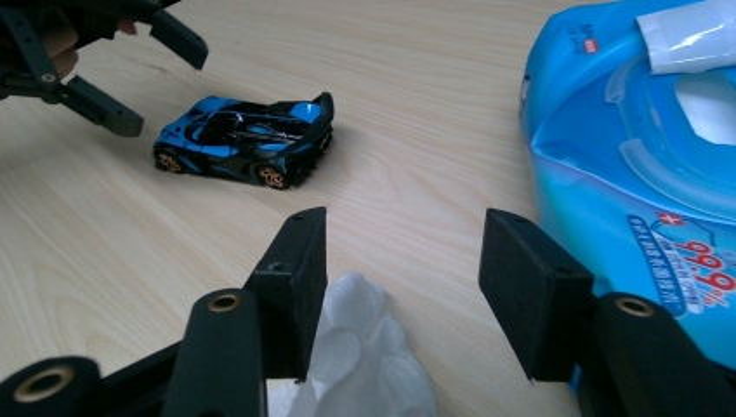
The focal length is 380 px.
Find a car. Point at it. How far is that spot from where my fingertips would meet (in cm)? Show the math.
Where the fingertips would meet: pixel (397, 230), depth ~ 11.2 cm
Car: pixel (242, 141), depth ~ 25.5 cm
Ahead = object depth - fingertip depth = 25.5 - 11.2 = 14.3 cm
Right of the fingertips ~ -9.4 cm
Down from the fingertips ~ -5.2 cm
Distance = sqrt(ahead**2 + right**2 + down**2) = sqrt(14.3**2 + (-9.4)**2 + (-5.2)**2) = 17.9 cm
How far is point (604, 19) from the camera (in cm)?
20.3
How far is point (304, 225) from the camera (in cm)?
9.2
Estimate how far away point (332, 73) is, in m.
0.349
